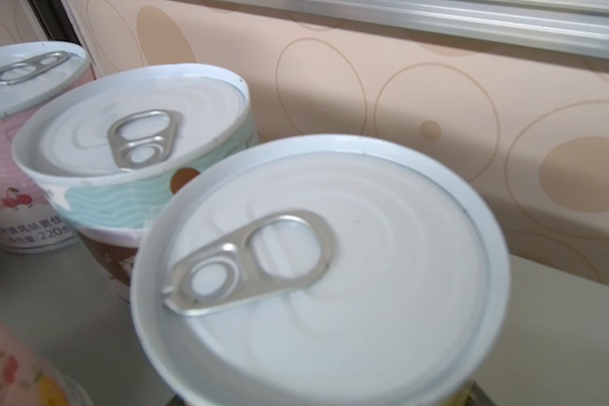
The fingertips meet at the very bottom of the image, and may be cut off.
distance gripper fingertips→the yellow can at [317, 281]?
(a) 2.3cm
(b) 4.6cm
(b)
